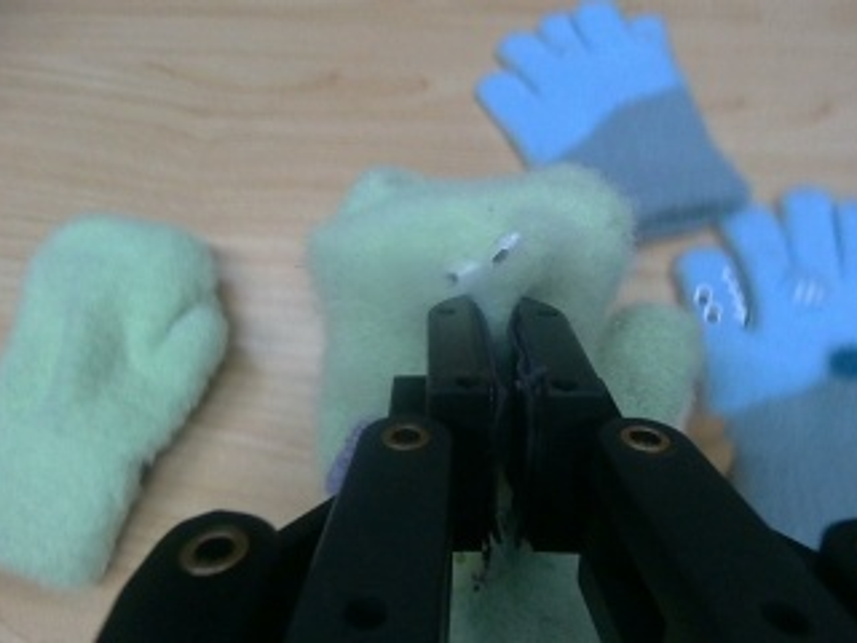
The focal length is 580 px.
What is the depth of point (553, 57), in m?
0.25
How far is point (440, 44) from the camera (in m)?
0.27
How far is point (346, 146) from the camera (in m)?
0.25
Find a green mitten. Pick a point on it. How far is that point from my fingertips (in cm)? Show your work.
Where the fingertips would meet: pixel (479, 354), depth ~ 11.2 cm
Green mitten: pixel (113, 354), depth ~ 18.0 cm
Ahead = object depth - fingertip depth = 18.0 - 11.2 = 6.8 cm
Right of the fingertips ~ -10.8 cm
Down from the fingertips ~ 0.4 cm
Straight-line distance = sqrt(ahead**2 + right**2 + down**2) = sqrt(6.8**2 + (-10.8)**2 + 0.4**2) = 12.8 cm
